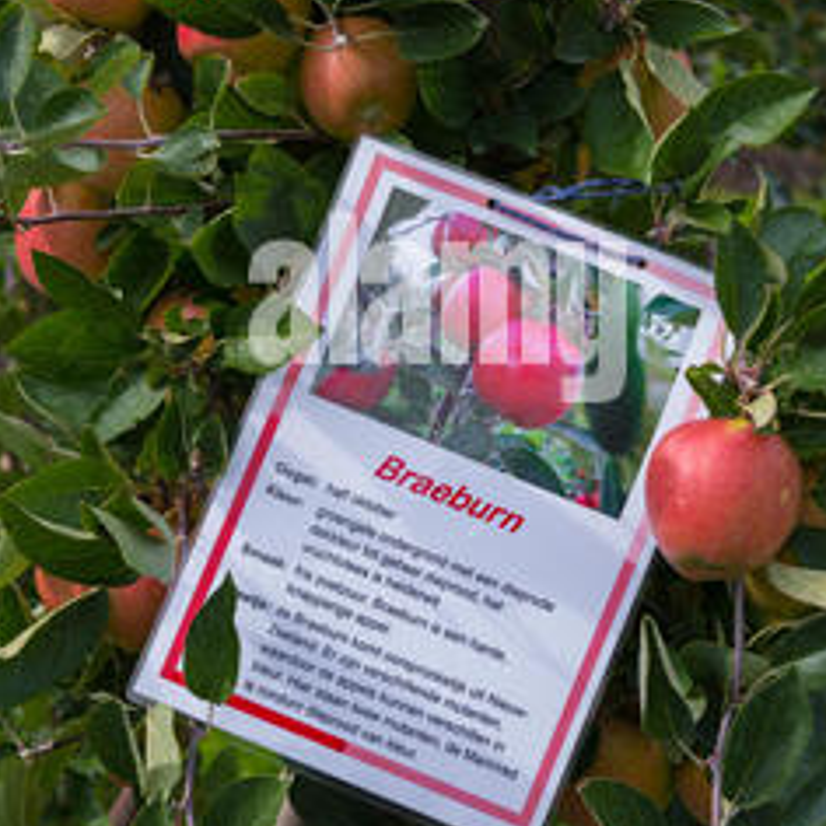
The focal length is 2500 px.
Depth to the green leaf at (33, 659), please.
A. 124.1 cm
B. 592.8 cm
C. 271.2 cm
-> A. 124.1 cm
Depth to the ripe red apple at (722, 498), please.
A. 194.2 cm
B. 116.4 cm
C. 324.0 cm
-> B. 116.4 cm
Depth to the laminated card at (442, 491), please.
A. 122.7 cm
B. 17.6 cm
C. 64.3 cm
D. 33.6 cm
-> A. 122.7 cm
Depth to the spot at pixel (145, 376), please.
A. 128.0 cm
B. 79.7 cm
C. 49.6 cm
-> A. 128.0 cm
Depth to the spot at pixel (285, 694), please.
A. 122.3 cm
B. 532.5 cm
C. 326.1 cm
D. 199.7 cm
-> A. 122.3 cm
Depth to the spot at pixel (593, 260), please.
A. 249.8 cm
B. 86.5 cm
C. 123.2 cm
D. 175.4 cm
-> C. 123.2 cm
